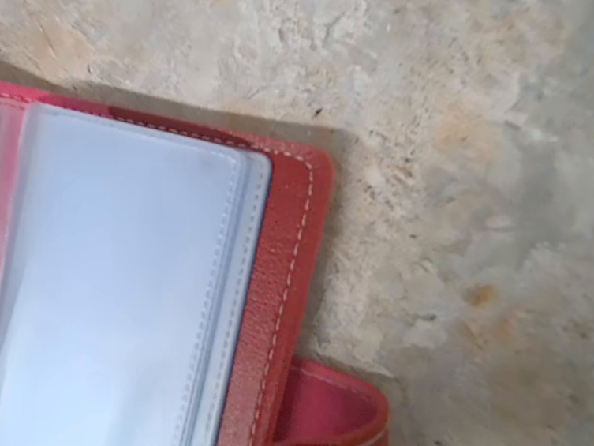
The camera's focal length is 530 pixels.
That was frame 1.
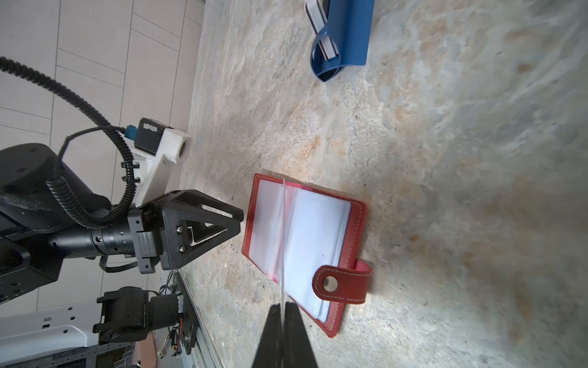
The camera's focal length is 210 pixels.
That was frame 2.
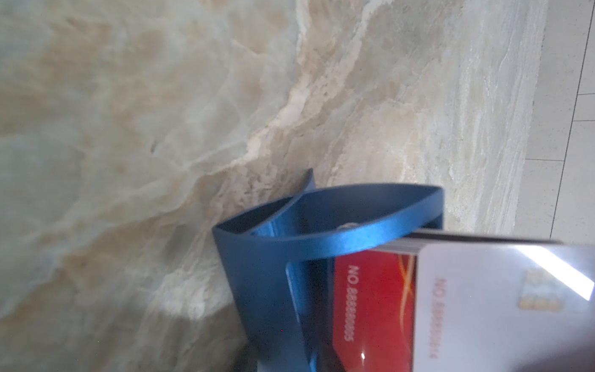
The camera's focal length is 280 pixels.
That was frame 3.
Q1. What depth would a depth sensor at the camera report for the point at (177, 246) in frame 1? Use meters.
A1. About 0.115 m

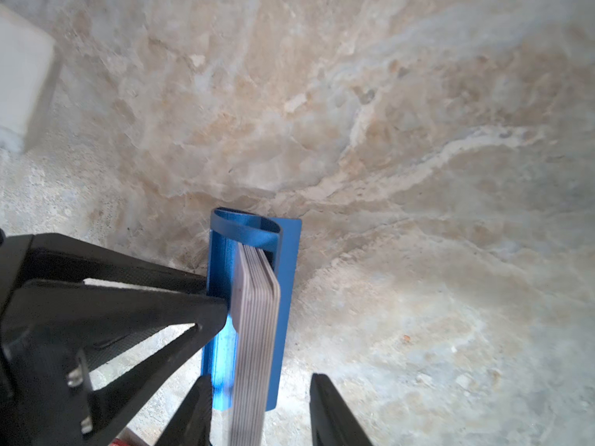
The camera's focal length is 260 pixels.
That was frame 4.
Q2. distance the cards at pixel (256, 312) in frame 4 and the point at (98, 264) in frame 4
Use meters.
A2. About 0.084 m

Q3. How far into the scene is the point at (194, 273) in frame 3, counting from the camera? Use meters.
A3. About 0.074 m

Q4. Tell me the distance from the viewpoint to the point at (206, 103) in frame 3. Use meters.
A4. About 0.072 m

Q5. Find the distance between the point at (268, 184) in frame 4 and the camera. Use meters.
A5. About 0.135 m

